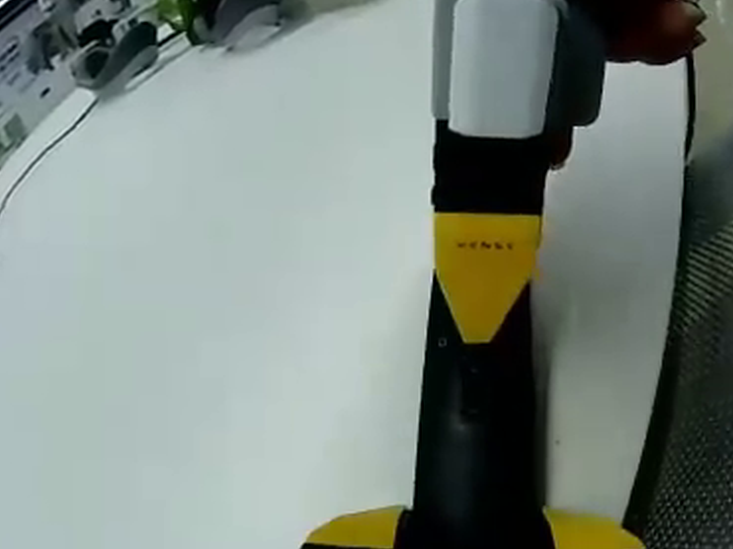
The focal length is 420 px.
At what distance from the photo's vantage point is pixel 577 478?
4.34 inches

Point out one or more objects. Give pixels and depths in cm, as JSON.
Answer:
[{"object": "long white worktop", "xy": [180, 311], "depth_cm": 19.9}, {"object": "black remote", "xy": [473, 447], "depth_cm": 11.0}]

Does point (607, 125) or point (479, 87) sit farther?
point (607, 125)

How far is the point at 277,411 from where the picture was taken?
0.153 metres

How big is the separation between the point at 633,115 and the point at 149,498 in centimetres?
34.0

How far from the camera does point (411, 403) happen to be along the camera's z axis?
14.2 cm

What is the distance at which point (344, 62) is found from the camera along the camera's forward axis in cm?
33.5

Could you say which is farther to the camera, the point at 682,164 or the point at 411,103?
the point at 411,103

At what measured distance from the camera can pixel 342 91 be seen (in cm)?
29.7

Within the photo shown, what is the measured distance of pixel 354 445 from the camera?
13.8 cm

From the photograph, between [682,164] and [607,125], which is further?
[607,125]

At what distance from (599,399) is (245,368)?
0.457 feet

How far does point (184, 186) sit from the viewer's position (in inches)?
10.62

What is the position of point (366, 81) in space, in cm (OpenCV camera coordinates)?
(-0.7, -14.7, 30.0)

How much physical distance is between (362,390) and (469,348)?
1.89 inches

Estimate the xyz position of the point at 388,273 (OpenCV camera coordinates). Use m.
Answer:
(0.009, 0.000, 0.179)

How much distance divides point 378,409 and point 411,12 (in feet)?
1.397

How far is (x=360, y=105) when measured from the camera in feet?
0.906
